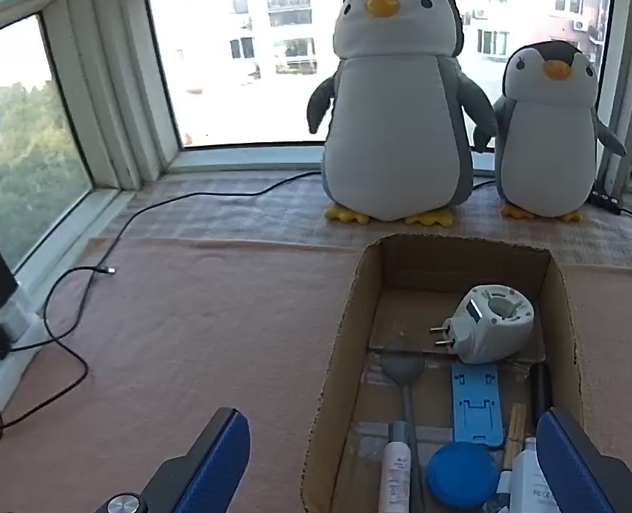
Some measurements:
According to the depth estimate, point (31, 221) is 55.9 centimeters from the camera.
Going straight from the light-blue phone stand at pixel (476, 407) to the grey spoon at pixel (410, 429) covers 5.4 centimeters.
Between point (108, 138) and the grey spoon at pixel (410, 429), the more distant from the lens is point (108, 138).
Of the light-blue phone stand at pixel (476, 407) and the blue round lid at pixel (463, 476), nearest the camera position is the blue round lid.
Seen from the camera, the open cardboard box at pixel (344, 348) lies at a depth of 33.4 centimeters.
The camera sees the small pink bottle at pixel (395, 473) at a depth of 27.3 centimeters.
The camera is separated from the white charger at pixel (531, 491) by 22.3 centimeters.
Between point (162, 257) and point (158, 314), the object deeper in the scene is point (162, 257).
